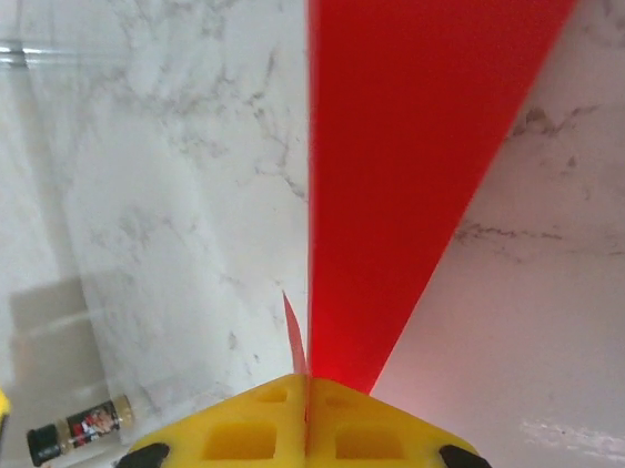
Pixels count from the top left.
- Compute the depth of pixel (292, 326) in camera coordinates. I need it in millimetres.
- 197 mm.
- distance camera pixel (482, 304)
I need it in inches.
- 4.7 in.
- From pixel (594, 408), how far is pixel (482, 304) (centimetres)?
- 3.4 cm.
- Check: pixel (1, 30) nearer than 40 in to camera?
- Yep.
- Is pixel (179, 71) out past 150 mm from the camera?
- Yep.
